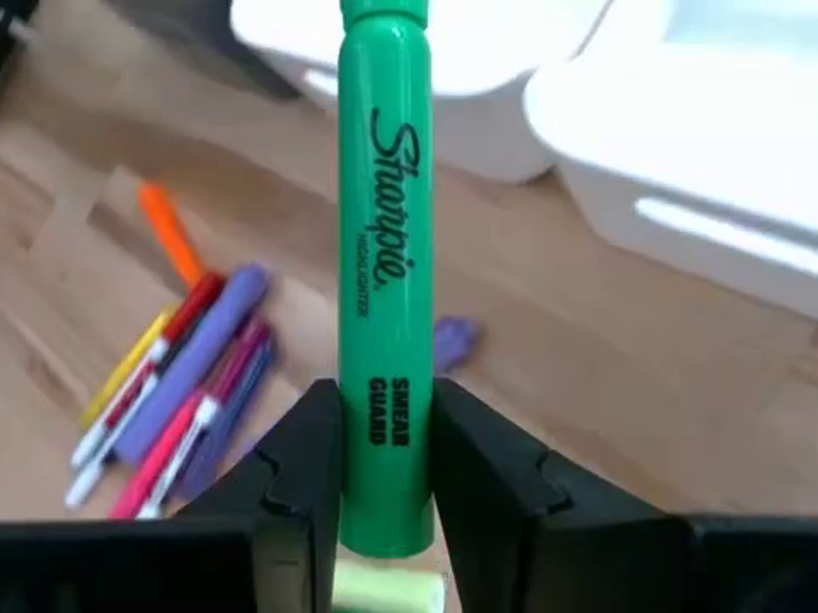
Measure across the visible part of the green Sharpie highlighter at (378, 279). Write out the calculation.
Physical span ≈ 1.7 cm
Endpoints: (338, 279), (432, 279)
Span in pixels = 432 - 338 = 94 px
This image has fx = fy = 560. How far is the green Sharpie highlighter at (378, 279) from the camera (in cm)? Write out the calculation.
Distance = focal length * physical span / span in pixels = 560 * 1.7 / 94 = 10.1 cm
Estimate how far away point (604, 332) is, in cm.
20.6
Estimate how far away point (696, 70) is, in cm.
21.0
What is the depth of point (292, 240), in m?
0.286
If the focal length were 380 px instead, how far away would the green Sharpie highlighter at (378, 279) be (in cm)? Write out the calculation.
Distance = focal length * physical span / span in pixels = 380 * 1.7 / 94 = 6.9 cm
